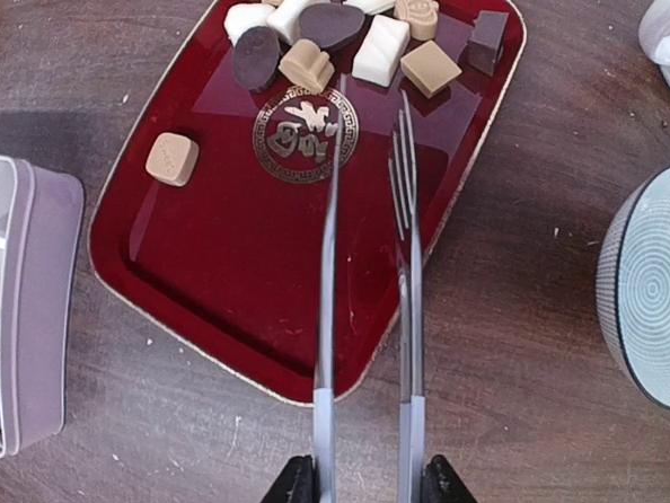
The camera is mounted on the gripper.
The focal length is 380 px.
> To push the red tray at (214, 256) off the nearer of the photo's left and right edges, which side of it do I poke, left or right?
Right
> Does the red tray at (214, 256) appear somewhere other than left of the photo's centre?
No
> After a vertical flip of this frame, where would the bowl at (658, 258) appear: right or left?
Right
